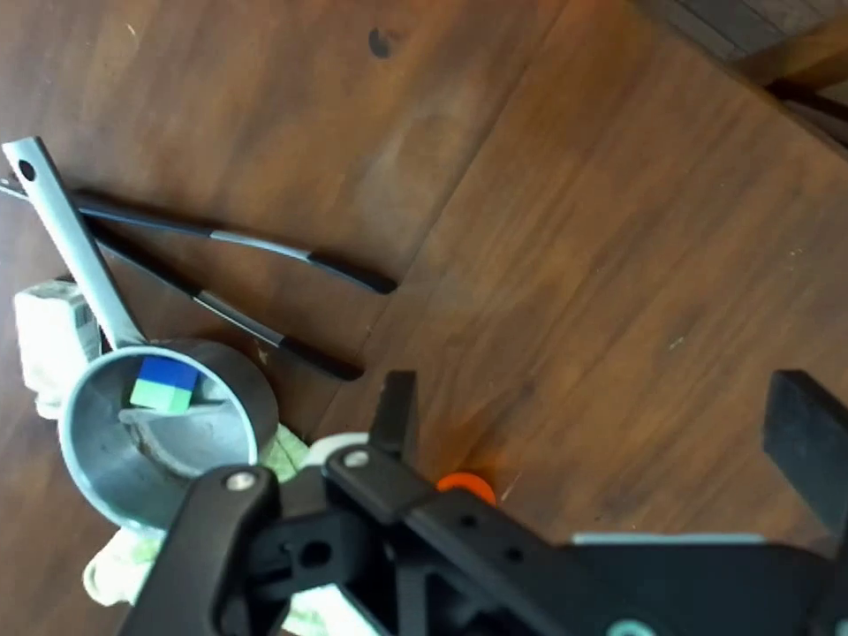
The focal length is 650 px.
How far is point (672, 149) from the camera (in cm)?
47.8
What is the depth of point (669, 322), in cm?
52.7
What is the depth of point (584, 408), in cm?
56.0
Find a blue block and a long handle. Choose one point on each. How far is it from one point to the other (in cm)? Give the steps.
Blue block: at (167, 372), depth ≈ 51.4 cm
Long handle: at (26, 151), depth ≈ 41.8 cm
Gap in the image plane ≈ 15.7 cm
Depth gap = 51.4 - 41.8 = 9.6 cm
Distance = sqrt(gap in the image plane^2 + depth gap^2) = sqrt(15.7^2 + 9.6^2) = 18.4 cm
